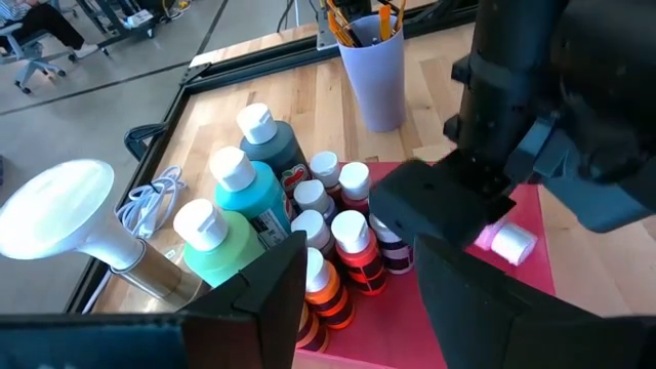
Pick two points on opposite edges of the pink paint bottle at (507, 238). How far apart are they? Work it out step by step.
Physical size: about 2.6 cm
Endpoints: (498, 254), (516, 224)
Size in the image = sqrt((516 - 498)^2 + (254 - 224)^2) = 35 px
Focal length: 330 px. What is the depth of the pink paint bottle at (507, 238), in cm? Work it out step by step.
Depth = focal length * physical size / size in the image = 330 * 2.6 / 35 = 24.5 cm
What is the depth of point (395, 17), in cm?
37.7
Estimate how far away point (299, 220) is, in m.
0.266
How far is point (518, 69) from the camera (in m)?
0.155
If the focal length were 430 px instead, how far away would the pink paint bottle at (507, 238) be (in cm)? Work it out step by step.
Depth = focal length * physical size / size in the image = 430 * 2.6 / 35 = 31.9 cm
